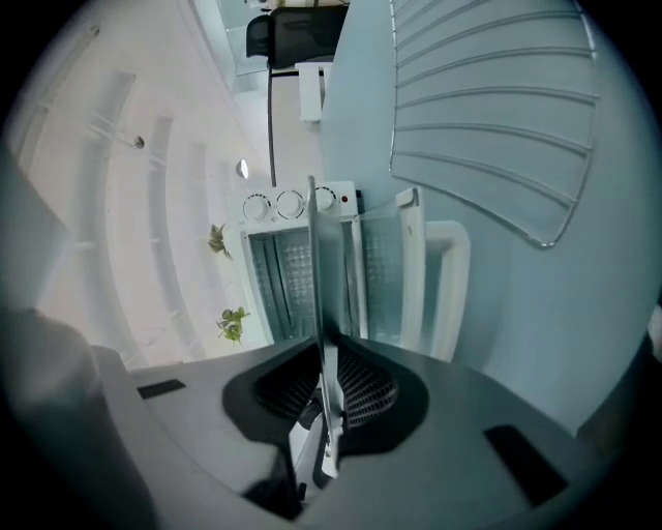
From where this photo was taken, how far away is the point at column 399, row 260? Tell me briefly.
I'd say 228 millimetres.
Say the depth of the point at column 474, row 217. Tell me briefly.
The depth is 98 millimetres.
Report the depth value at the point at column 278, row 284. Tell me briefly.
I'd say 490 millimetres.
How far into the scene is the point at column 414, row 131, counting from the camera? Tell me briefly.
I'd estimate 137 millimetres.
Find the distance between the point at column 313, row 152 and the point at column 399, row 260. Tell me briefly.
Estimated: 727 millimetres.
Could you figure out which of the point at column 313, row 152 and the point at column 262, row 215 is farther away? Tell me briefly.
Farther: the point at column 313, row 152
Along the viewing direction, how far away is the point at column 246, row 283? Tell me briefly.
I'd estimate 287 millimetres.
